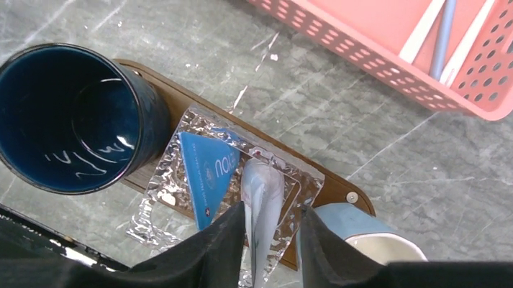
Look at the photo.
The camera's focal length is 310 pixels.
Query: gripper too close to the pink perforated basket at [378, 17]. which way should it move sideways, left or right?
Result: Left
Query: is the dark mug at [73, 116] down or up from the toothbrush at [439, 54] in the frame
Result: Down
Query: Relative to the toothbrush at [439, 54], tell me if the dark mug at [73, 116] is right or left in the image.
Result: Left
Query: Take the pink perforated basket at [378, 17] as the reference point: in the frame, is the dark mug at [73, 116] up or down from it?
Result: Down
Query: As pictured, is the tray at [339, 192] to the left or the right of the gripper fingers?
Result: Right
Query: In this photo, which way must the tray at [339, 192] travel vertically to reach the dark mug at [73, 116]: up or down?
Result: Up
